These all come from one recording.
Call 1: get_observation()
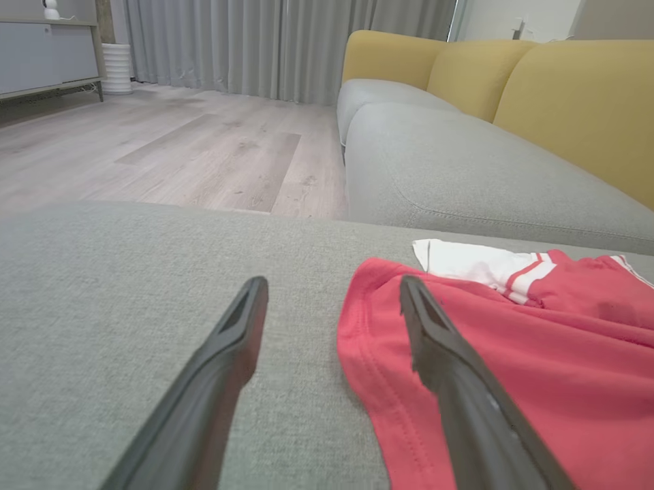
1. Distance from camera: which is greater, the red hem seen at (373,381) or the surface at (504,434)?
red hem seen at (373,381)
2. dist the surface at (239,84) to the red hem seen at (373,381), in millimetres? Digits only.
3681
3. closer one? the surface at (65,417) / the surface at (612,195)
surface at (65,417)
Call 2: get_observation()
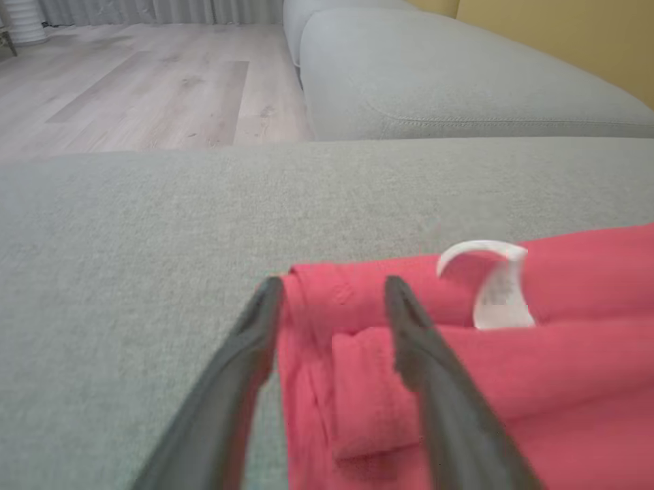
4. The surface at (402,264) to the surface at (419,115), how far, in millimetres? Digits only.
402
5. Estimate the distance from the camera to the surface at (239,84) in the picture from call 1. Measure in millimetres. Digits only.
3330
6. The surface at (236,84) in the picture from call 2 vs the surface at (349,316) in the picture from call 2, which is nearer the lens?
surface at (349,316) in the picture from call 2
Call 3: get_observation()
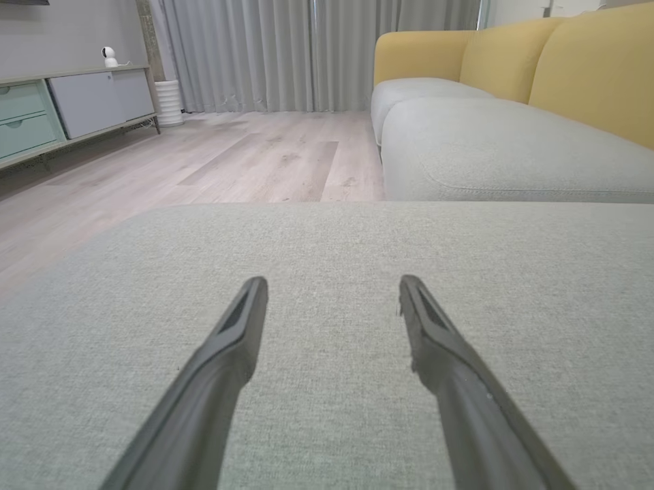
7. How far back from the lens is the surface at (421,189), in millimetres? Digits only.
650
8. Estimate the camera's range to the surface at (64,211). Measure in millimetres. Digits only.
1380
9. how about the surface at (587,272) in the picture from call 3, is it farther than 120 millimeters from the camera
Yes.
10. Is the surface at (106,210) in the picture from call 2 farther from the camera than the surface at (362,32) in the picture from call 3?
No.
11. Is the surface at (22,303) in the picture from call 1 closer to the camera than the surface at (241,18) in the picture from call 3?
Yes.
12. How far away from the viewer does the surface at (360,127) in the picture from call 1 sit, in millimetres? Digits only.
1159
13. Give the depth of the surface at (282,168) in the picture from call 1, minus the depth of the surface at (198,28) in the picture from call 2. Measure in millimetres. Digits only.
-1163
